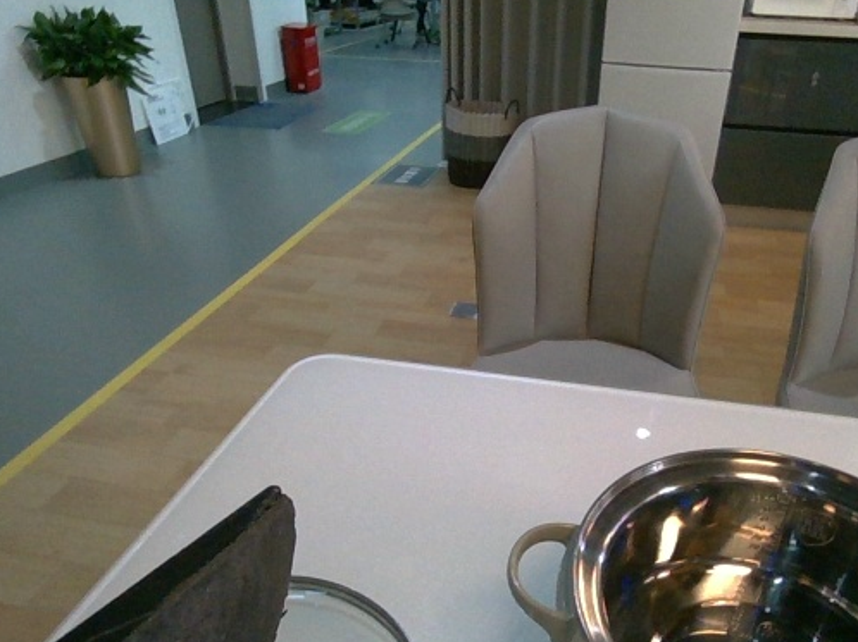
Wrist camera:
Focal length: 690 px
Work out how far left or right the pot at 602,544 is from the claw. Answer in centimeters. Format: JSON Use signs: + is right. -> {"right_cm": 4.5}
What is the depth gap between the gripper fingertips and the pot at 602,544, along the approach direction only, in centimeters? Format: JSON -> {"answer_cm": 22.0}
